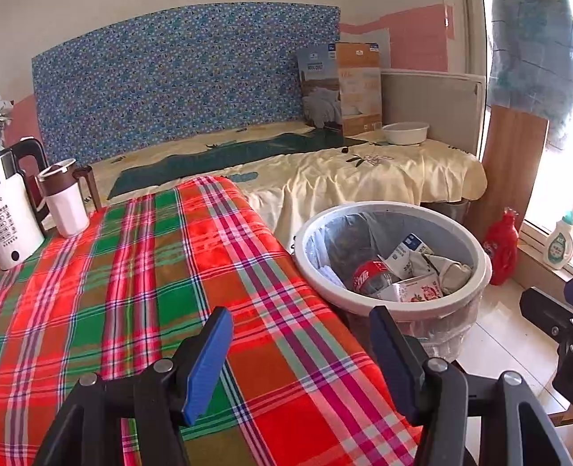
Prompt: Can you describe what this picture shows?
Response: A robot's gripper is held near a table covered in plaid cloth, with an open bin of discarded packaging beside it and a bed-like piece of furniture with a blue patterned headboard behind.

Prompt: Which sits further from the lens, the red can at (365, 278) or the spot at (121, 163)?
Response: The spot at (121, 163)

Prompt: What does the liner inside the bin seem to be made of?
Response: It seems to be made of thin, see-through plastic.

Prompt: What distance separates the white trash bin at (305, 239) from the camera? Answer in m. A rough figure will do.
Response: 0.34 metres

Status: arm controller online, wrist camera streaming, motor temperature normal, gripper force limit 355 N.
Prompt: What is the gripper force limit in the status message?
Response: 355 N

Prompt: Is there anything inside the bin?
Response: Yes, there are some items inside the bin.

